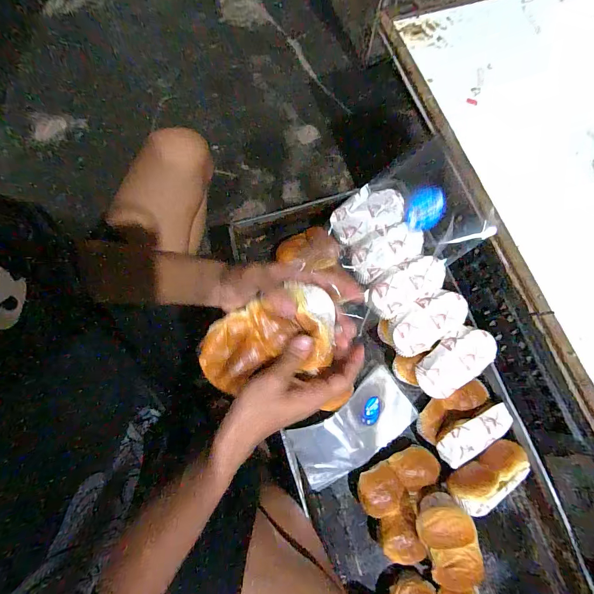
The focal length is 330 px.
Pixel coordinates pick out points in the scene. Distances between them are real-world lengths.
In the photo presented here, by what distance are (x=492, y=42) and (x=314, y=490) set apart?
90.2 centimetres

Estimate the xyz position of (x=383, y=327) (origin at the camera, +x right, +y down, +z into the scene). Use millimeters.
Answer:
(160, 57, 608)

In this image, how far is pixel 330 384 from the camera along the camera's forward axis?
28.8 centimetres

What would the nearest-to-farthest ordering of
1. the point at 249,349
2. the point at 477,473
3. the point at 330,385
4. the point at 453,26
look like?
1. the point at 330,385
2. the point at 249,349
3. the point at 477,473
4. the point at 453,26

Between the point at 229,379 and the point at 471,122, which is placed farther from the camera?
the point at 471,122

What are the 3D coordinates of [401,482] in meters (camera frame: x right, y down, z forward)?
(0.168, 0.298, 0.526)

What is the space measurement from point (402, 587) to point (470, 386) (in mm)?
335

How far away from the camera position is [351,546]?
0.534 m

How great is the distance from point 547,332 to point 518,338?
5.9 centimetres

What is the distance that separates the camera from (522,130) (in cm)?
60.8

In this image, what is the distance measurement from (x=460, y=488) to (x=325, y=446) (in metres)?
0.214

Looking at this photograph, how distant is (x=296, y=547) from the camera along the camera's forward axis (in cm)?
43.0

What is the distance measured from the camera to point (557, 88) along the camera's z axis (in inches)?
24.71

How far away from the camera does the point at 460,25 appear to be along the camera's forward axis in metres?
0.647

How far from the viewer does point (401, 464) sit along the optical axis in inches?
21.38

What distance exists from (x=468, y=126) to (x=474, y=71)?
5.00 inches

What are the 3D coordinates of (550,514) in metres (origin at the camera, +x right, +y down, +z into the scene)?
(0.421, 0.362, 0.545)

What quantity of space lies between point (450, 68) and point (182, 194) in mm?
553

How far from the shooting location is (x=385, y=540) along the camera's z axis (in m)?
0.516

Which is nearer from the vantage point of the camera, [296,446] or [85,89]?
[85,89]

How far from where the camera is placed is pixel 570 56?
646 millimetres

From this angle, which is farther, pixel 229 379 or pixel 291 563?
pixel 291 563

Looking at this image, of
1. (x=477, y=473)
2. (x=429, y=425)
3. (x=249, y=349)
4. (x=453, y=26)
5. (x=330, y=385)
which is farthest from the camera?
(x=453, y=26)
